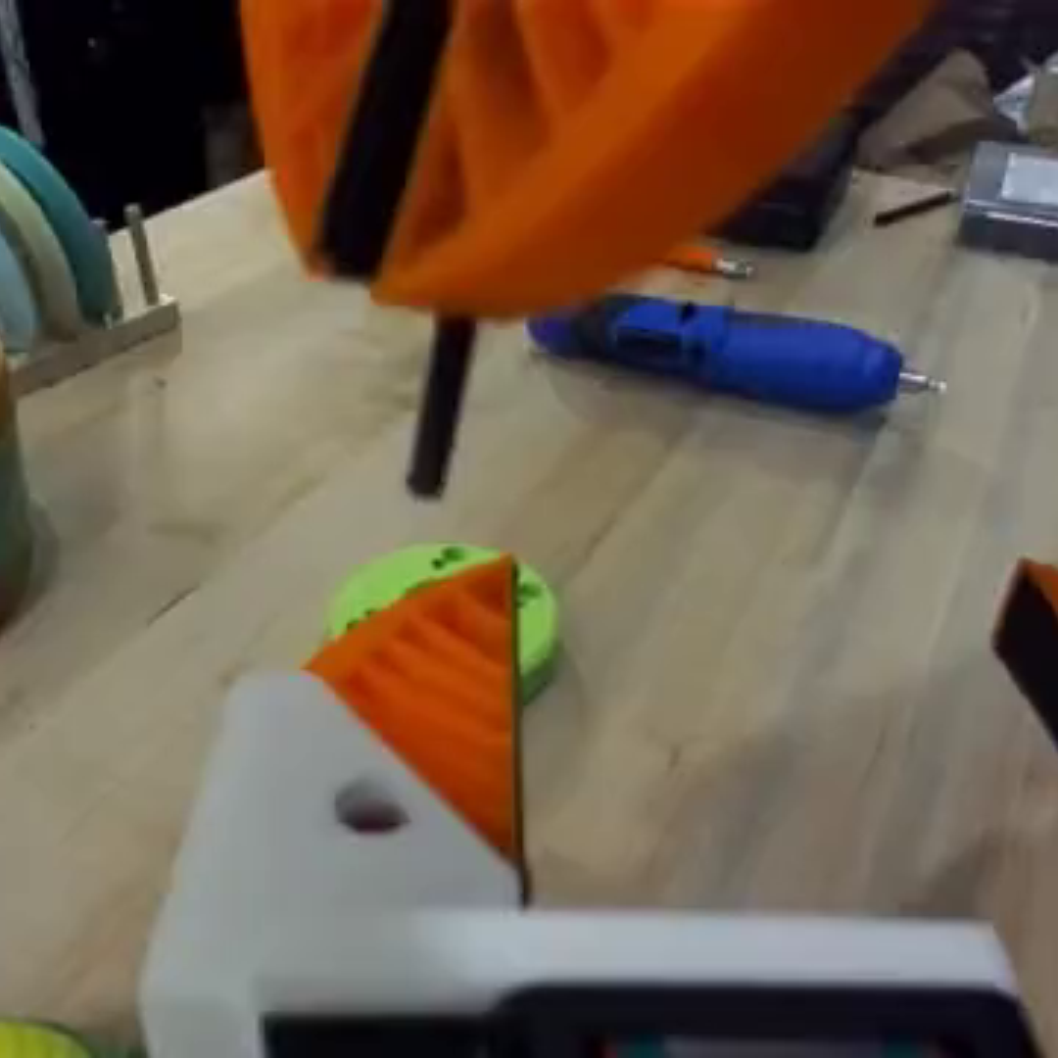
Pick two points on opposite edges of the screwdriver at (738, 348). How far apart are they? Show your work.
True size ≈ 4.3 cm
Opposite edges: (730, 391), (745, 313)
Apparent size = √((745 - 730)² + (391 - 313)²) = 79 px
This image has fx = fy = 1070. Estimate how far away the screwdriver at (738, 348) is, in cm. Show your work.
Distance = focal length × true size / apparent size = 1070 × 4.3 / 79 = 58.2 cm
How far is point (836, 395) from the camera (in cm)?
56.7
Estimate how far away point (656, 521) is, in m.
0.50
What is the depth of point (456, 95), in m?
0.09
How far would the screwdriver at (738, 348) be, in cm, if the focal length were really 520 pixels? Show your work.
Distance = focal length × true size / apparent size = 520 × 4.3 / 79 = 28.3 cm
